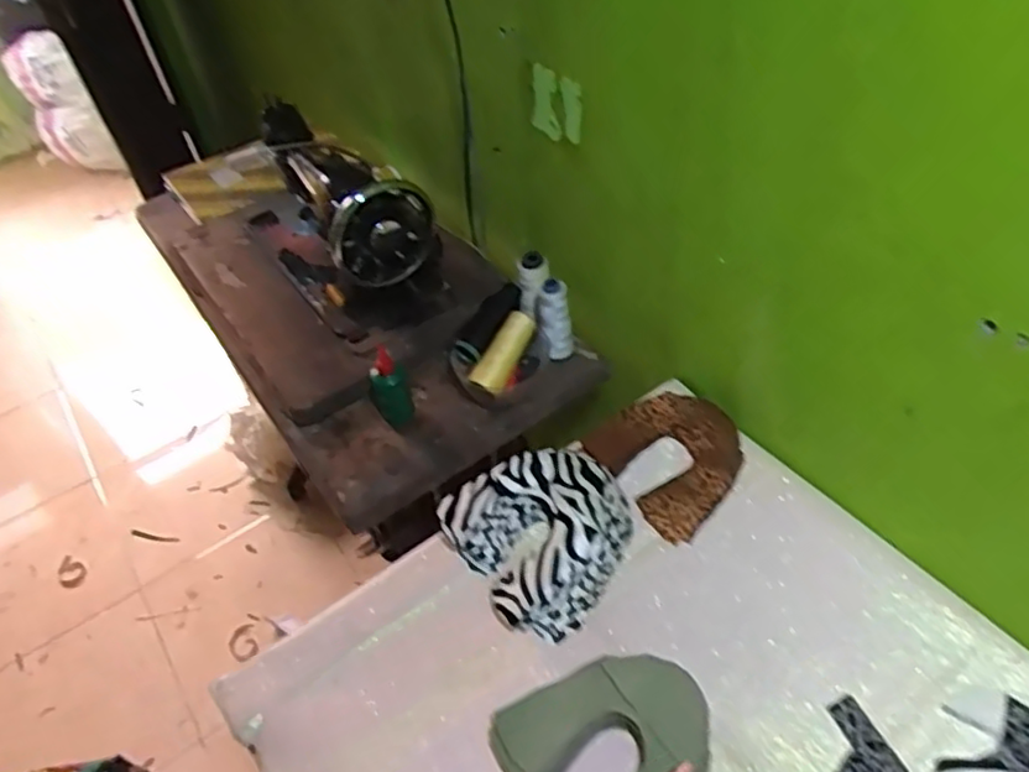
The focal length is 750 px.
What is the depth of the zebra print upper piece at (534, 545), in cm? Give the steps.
Opposite edges: (475, 476), (577, 630)
Actual span ≈ 19.3 cm
Span in the image = √((577 − 475)² + (630 − 476)²) = 185 px
Distance from the camera = focal length × actual span ÷ span in the image = 750 × 19.3 ÷ 185 = 78.2 cm
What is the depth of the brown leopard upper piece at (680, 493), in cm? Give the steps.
Opposite edges: (599, 424), (695, 534)
Actual span ≈ 16.5 cm
Span in the image = √((695 − 599)² + (534 − 424)²) = 146 px
Distance from the camera = focal length × actual span ÷ span in the image = 750 × 16.5 ÷ 146 = 84.8 cm
